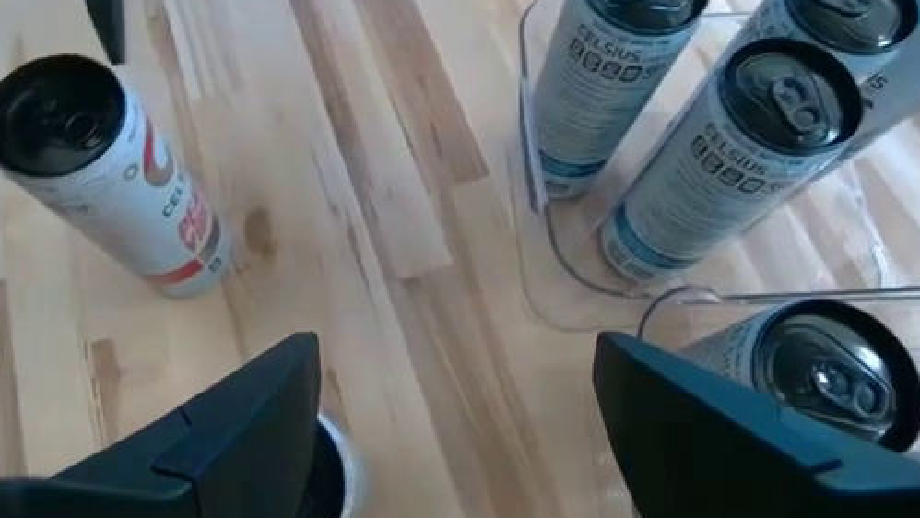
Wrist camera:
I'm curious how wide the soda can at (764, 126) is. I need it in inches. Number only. 2.2
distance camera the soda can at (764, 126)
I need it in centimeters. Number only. 22.3
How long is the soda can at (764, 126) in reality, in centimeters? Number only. 15.4
